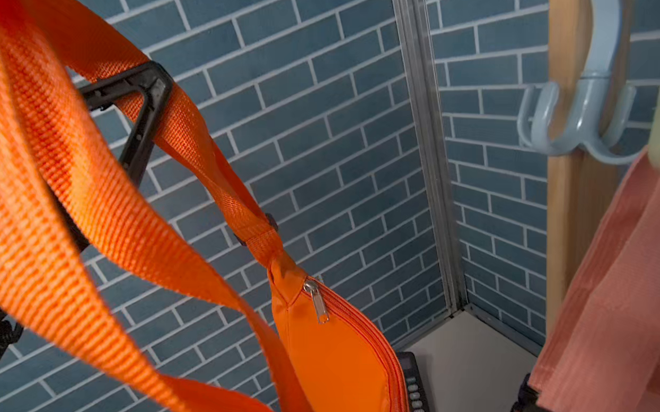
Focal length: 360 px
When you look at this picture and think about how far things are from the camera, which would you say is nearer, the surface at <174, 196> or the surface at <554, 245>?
The surface at <554, 245>
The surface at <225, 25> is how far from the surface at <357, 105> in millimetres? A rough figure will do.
Approx. 231 mm
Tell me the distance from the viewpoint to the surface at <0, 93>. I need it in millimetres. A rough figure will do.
Approx. 59 mm
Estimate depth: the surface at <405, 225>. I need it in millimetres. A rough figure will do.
Approx. 712 mm
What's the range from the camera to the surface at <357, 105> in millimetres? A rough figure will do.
Approx. 602 mm
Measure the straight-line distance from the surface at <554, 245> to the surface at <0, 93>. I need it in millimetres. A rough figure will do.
Approx. 328 mm
